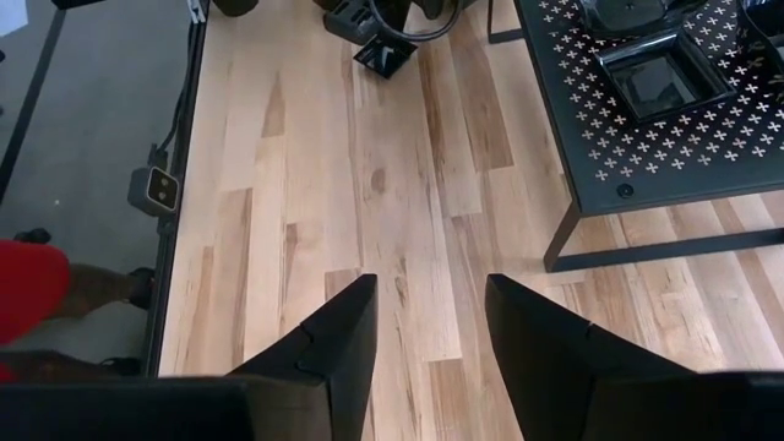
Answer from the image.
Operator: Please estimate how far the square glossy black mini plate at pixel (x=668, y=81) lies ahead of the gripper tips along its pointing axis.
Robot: 188mm
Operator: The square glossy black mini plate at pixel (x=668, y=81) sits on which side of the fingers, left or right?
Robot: right
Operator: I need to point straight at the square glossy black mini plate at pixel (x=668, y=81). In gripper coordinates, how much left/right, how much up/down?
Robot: 172mm to the right; 51mm up
